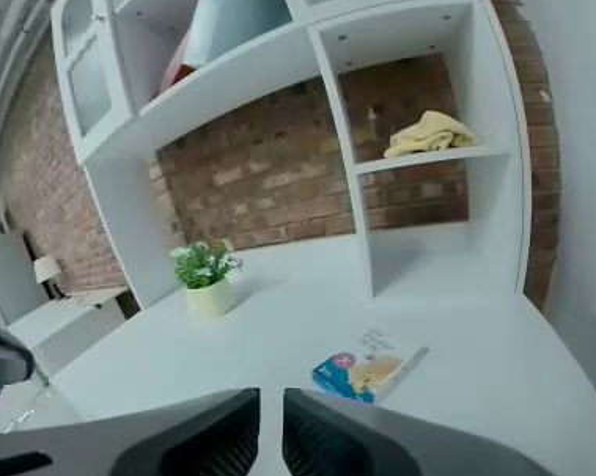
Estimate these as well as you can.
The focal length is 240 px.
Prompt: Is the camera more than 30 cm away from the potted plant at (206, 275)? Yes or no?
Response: Yes.

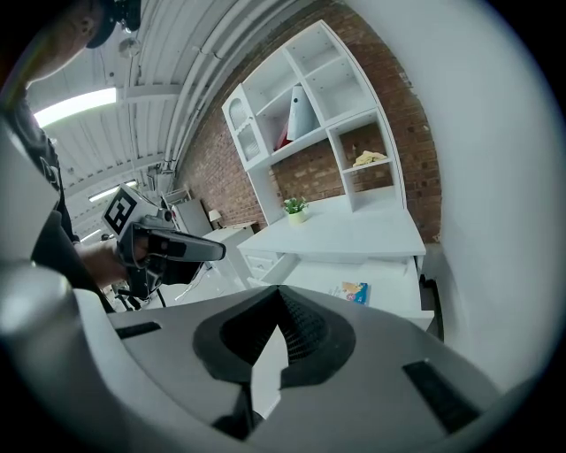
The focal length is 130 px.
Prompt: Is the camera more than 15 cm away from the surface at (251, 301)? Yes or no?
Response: No.

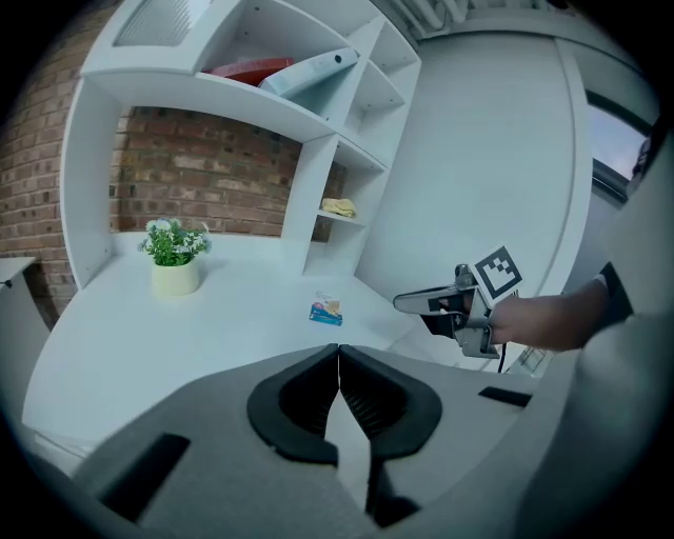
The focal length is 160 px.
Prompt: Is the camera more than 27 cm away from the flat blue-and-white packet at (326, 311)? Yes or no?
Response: Yes.

